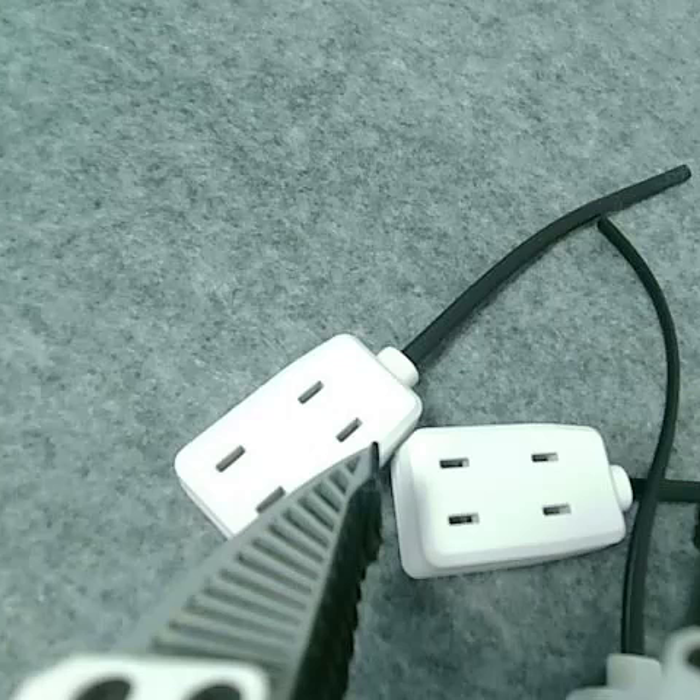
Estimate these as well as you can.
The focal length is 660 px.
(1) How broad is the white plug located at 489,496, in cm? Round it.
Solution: 3cm
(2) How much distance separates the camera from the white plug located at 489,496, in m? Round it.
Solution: 0.14m
